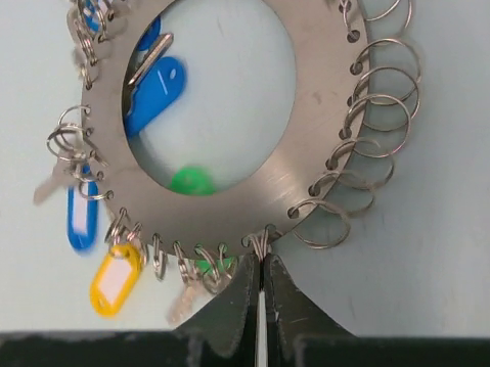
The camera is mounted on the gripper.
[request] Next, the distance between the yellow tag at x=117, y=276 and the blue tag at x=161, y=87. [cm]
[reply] 10.2
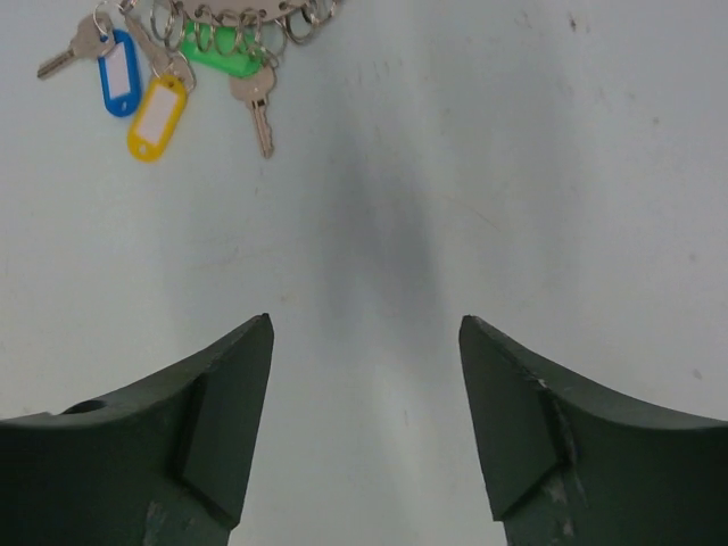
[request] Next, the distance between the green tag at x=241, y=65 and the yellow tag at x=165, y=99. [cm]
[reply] 4.9
